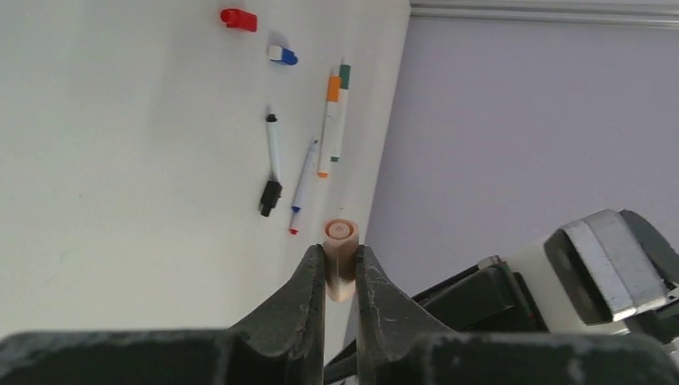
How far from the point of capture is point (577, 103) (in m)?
0.768

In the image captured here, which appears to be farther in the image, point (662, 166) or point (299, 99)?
point (662, 166)

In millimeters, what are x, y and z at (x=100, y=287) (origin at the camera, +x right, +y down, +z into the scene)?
(-137, 54, 241)

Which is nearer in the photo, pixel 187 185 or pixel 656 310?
pixel 656 310

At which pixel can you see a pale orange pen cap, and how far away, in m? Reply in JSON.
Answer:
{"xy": [339, 236], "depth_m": 0.138}

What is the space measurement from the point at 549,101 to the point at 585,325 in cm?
69.6

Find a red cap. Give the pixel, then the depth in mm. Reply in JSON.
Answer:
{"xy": [237, 19], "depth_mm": 306}

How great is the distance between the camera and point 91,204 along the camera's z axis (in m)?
0.227

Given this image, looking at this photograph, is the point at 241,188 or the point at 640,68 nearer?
the point at 241,188

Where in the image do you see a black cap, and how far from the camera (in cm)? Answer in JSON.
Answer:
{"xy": [269, 197], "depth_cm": 40.1}

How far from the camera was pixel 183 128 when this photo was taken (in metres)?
0.286

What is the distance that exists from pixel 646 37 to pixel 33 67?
0.911 meters

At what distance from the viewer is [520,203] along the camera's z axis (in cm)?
77.4

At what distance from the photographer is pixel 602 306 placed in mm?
164

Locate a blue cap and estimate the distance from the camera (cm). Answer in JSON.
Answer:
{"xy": [283, 55], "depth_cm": 37.5}

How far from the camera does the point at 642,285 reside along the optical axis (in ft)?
0.515

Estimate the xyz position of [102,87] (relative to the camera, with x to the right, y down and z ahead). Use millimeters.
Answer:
(-124, -55, 223)

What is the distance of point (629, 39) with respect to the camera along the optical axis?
756mm

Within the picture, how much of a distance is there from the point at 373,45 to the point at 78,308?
542 mm

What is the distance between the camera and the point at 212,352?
3.5 cm

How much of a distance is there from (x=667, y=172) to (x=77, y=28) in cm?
85.6
